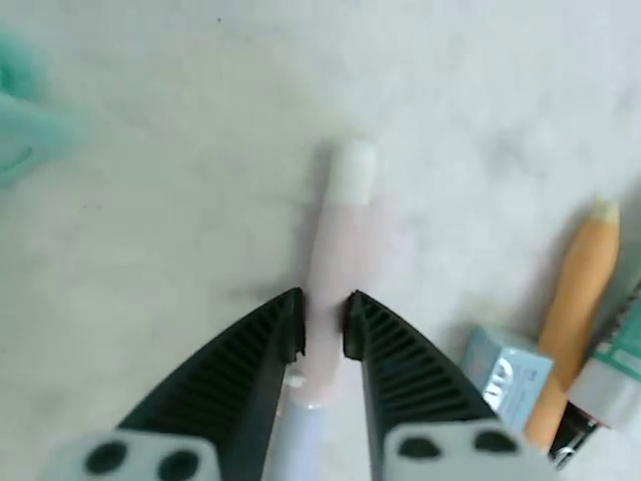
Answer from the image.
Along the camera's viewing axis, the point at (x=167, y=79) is 0.123 meters out.
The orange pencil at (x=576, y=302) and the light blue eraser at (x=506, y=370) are 0.029 meters apart.
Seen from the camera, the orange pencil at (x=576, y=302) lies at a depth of 0.134 meters.
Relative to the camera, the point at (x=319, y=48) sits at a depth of 0.125 meters.
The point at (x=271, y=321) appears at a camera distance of 0.116 meters.
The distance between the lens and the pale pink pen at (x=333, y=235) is 0.128 meters.
